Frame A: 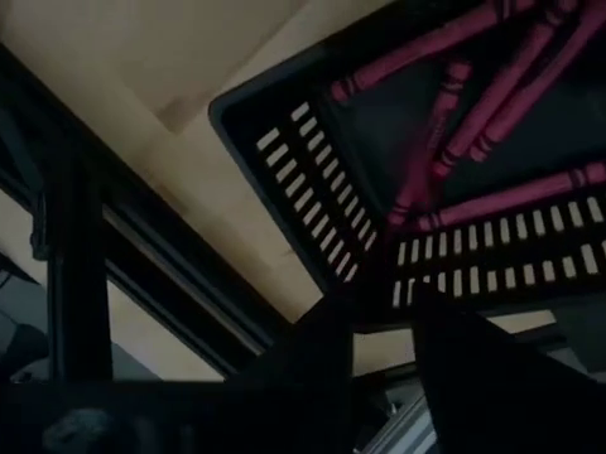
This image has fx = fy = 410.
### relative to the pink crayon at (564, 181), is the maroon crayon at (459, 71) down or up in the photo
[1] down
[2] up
2

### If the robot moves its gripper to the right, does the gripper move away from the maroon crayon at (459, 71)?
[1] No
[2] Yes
1

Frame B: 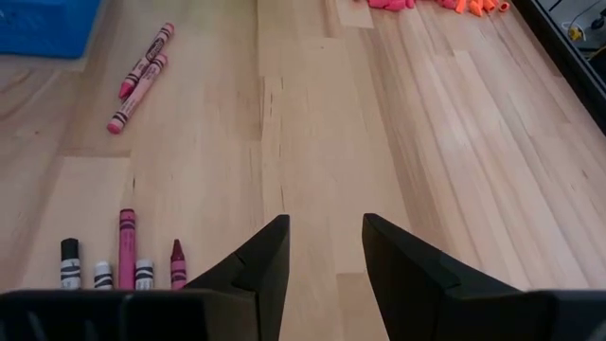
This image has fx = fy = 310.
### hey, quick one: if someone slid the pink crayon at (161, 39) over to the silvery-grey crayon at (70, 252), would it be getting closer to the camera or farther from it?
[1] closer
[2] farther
1

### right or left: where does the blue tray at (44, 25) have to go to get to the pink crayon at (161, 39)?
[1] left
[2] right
2

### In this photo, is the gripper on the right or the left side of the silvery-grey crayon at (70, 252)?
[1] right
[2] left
1

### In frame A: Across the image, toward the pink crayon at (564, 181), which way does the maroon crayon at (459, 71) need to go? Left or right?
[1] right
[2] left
1

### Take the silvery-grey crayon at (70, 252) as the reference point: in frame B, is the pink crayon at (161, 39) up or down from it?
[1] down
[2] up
2

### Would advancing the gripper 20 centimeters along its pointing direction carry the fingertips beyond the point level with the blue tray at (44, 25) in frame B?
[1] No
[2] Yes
2

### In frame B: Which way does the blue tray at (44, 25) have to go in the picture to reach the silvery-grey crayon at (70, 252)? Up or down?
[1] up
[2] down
2

